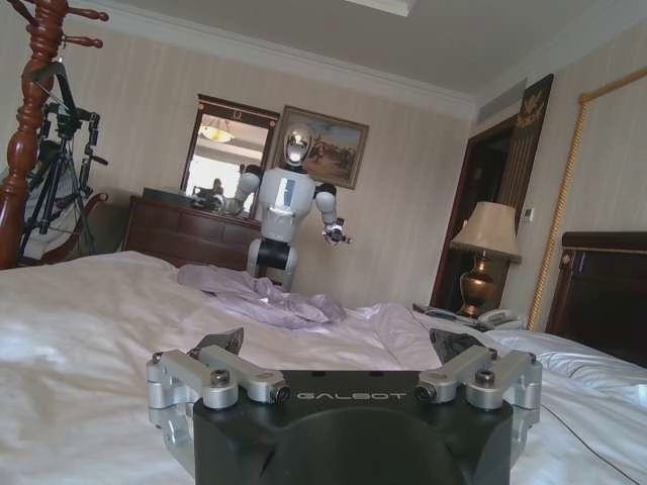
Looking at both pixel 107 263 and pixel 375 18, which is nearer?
pixel 107 263

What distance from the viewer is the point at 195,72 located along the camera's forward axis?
11.719 ft

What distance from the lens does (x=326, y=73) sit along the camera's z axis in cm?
365.0

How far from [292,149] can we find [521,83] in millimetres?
2028

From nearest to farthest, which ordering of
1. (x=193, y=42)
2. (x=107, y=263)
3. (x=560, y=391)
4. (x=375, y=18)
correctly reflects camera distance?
1. (x=560, y=391)
2. (x=107, y=263)
3. (x=375, y=18)
4. (x=193, y=42)

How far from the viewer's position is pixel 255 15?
3.158 meters

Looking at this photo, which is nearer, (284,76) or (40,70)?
(40,70)

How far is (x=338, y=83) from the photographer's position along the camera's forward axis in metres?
3.660

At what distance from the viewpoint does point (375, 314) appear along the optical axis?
5.633ft

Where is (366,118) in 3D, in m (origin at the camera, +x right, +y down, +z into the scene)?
(0.438, -1.181, 3.688)

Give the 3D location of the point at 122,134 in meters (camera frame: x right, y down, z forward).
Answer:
(-1.771, -0.997, 3.548)

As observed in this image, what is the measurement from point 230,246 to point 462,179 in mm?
2186

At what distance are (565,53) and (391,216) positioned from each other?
5.902ft

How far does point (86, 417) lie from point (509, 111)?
3415 millimetres

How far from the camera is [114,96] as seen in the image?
3.531m

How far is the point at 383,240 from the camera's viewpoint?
147.29 inches

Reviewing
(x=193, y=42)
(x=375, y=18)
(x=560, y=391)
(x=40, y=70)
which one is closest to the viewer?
(x=560, y=391)

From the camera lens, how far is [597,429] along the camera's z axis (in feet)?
2.062

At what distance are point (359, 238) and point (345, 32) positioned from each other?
175.2cm

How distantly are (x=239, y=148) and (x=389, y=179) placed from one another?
141.6 cm

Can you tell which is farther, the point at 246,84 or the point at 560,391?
the point at 246,84

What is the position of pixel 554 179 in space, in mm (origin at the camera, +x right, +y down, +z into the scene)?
(1387, -390, 2322)

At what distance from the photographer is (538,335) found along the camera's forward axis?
1.661 m
